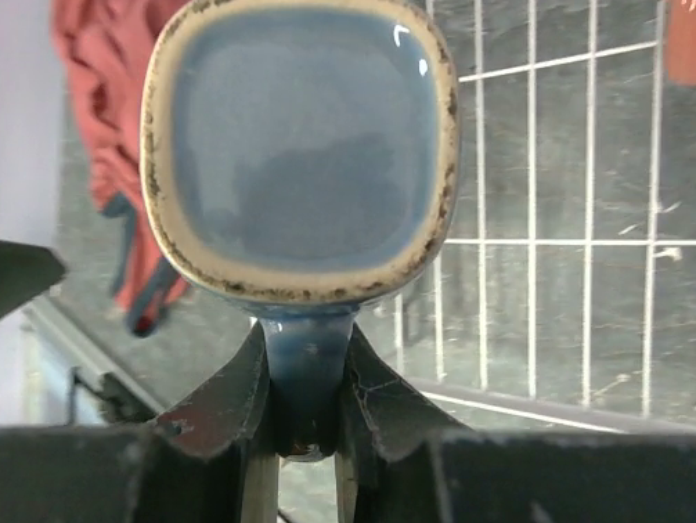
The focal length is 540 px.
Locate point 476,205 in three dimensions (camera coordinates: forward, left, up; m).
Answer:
(0.336, -0.078, 0.034)

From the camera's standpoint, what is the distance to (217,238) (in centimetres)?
6.8

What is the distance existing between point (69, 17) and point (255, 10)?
0.56 m

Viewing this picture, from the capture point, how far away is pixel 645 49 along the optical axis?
0.27 metres

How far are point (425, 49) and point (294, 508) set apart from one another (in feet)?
1.60

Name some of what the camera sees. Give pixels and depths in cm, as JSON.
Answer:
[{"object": "small grey-blue cup", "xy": [300, 165], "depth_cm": 6.8}]

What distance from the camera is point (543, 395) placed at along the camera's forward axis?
33.3 cm

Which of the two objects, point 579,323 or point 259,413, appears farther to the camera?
point 579,323

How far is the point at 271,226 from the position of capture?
6.9 centimetres

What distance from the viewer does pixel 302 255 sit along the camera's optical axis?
0.07 meters

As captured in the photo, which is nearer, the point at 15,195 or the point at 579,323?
the point at 579,323

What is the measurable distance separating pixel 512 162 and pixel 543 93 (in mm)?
40

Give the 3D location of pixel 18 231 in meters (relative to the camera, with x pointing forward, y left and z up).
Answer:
(0.690, 0.439, 0.040)

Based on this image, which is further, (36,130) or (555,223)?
(36,130)

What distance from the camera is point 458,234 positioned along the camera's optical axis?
34.6cm

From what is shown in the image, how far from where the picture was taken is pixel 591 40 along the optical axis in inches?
11.25

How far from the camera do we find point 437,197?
7.3 centimetres
